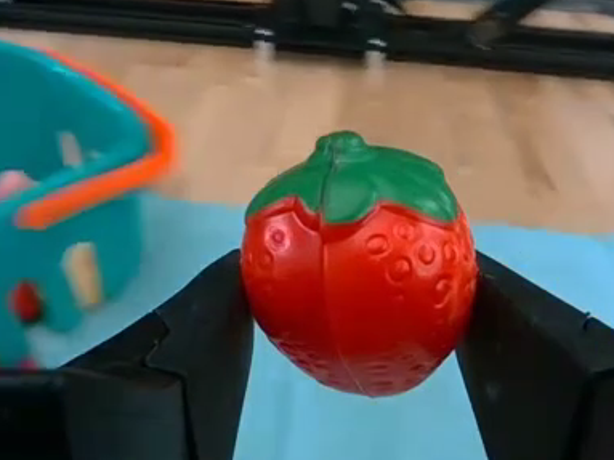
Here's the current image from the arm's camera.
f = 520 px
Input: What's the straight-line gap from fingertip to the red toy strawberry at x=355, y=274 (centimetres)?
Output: about 3.2 cm
